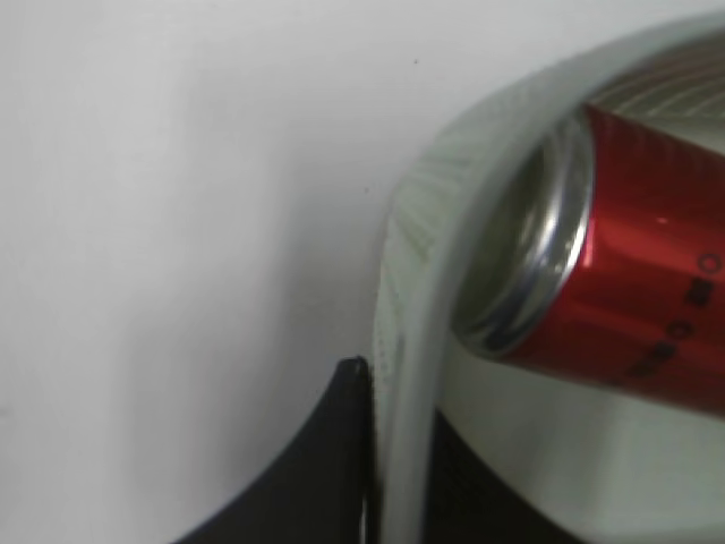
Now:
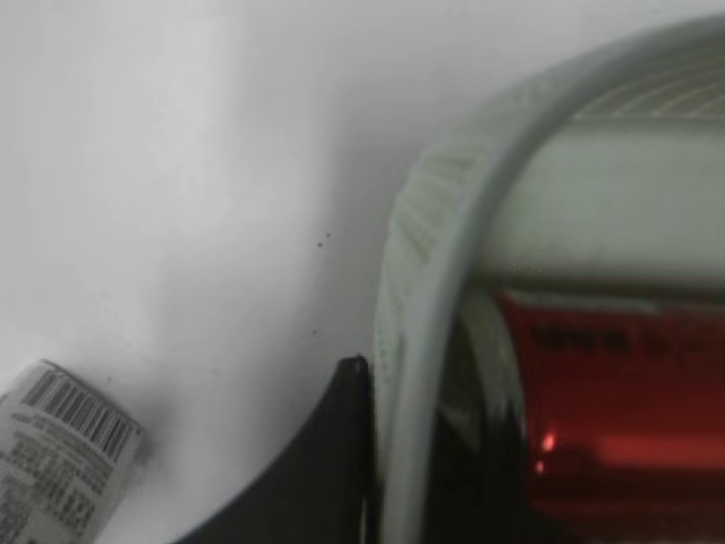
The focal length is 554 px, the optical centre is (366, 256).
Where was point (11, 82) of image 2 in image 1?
out of view
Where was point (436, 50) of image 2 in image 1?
out of view
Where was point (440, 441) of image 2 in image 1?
on the gripper
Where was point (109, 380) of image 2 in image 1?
out of view
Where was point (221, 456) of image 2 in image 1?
out of view
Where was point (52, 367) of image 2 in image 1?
out of view
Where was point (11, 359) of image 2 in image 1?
out of view
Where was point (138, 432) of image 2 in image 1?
out of view
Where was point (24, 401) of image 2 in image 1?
out of view
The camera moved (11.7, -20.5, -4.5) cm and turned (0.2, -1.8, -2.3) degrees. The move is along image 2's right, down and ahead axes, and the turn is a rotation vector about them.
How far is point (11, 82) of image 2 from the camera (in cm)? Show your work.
Same point in image 1: out of view, so can't triangulate
Depth: about 15.2 cm
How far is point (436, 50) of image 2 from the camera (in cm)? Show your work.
Same point in image 1: out of view, so can't triangulate
Depth: about 16.4 cm
